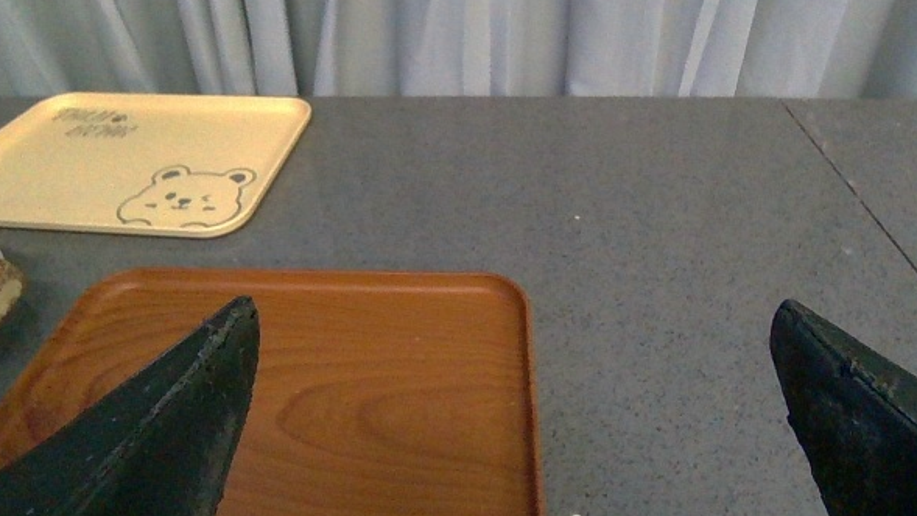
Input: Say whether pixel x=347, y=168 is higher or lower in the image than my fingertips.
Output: Higher.
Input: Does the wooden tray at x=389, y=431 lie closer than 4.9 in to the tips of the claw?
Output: No.
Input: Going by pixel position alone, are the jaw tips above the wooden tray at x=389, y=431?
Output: Yes.
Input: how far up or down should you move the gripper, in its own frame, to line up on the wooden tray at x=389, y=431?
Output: 8.9 in down.
